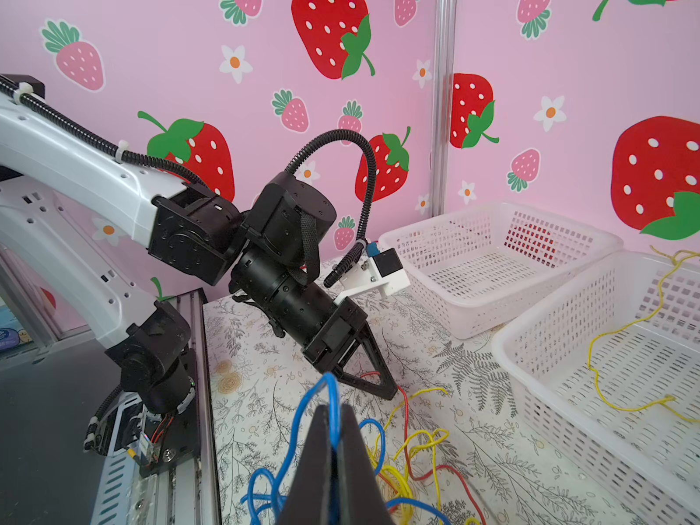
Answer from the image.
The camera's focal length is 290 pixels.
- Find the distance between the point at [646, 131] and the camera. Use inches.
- 19.5 in
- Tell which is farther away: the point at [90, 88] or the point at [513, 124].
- the point at [513, 124]
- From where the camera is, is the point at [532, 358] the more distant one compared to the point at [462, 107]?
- no
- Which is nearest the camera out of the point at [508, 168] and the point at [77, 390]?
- the point at [77, 390]
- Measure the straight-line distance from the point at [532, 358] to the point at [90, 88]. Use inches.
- 31.6 in
